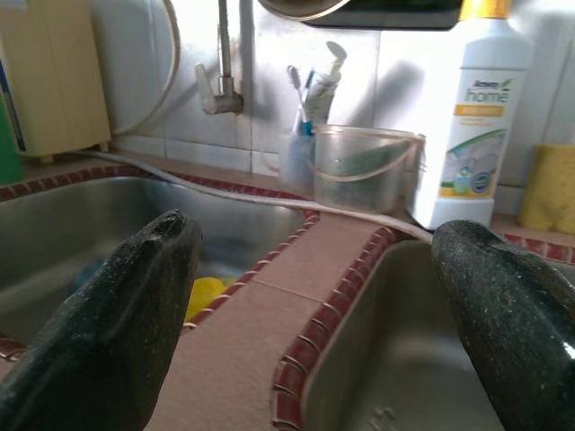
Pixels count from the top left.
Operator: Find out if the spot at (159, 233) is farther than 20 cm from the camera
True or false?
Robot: false
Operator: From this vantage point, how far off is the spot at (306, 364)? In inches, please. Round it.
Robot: 8
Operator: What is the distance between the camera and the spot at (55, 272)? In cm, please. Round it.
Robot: 55
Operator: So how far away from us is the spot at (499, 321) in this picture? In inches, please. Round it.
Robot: 3
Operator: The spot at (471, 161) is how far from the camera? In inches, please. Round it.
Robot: 14
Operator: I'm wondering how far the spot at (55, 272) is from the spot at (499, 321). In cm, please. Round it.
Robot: 62
